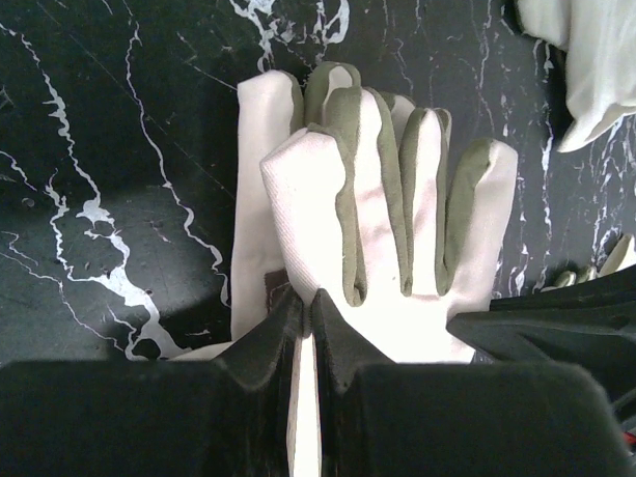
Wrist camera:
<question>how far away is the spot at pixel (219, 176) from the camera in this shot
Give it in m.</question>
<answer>0.175 m, roughly.</answer>
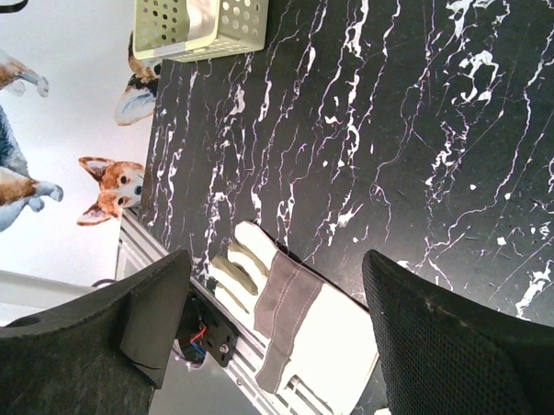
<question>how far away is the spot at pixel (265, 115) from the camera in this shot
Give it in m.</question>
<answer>0.467 m, roughly.</answer>
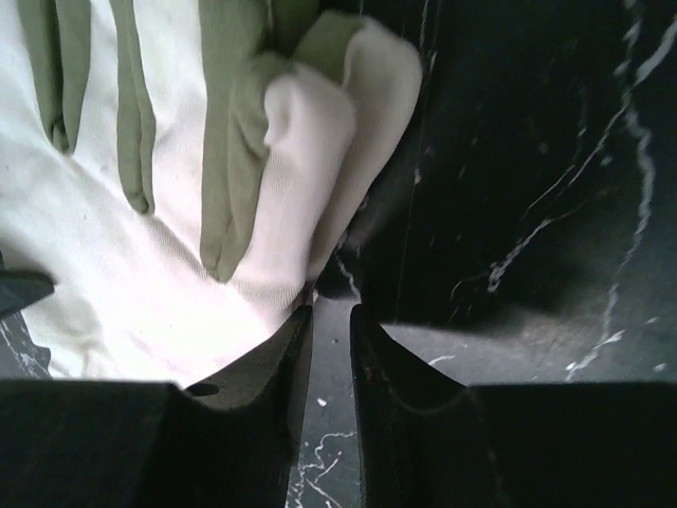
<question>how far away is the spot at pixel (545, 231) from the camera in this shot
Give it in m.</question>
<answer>0.106 m, roughly.</answer>
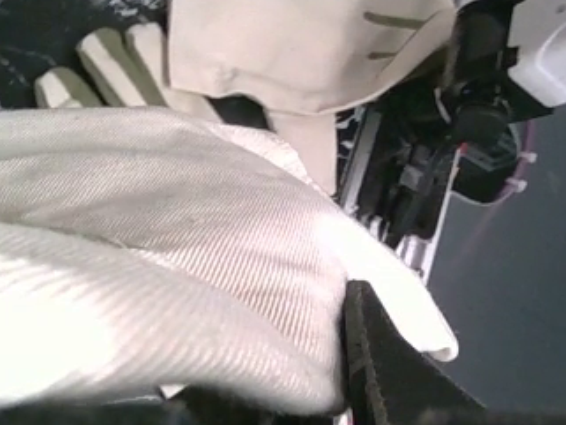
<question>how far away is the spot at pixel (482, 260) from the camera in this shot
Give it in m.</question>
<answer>0.576 m, roughly.</answer>
